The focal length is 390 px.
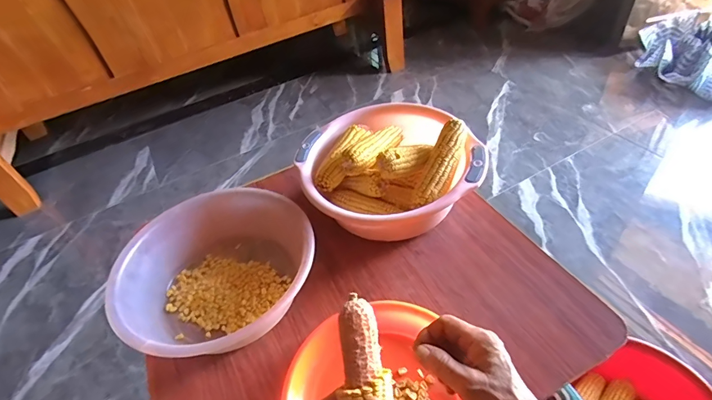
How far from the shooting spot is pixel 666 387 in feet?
2.860

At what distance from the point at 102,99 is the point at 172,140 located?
0.341 metres

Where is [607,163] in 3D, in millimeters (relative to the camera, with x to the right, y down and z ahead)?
(1062, -156, 1652)

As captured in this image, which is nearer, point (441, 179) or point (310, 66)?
point (441, 179)

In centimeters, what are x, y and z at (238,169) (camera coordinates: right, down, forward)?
(-49.1, -12.5, 162.8)

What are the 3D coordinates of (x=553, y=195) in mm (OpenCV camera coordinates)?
(724, -18, 1433)

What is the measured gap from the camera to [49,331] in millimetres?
1114

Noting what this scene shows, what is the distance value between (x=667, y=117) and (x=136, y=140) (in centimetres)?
290.8

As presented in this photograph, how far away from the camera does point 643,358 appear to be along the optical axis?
0.887 meters

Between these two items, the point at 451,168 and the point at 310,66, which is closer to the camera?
the point at 451,168

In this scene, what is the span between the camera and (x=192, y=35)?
1603 millimetres

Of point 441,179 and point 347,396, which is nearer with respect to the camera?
point 347,396

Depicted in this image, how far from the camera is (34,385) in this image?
996 millimetres

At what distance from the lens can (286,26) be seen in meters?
1.830

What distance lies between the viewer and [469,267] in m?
0.601

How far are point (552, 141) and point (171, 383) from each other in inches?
70.81

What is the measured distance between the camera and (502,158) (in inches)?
64.34

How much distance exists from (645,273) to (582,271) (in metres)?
0.173

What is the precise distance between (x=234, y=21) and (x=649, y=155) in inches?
75.69

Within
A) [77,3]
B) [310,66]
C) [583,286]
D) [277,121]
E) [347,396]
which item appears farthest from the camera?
[310,66]

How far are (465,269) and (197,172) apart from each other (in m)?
1.316

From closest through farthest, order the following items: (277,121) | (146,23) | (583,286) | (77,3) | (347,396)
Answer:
(347,396)
(583,286)
(77,3)
(146,23)
(277,121)

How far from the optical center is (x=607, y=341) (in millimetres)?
498
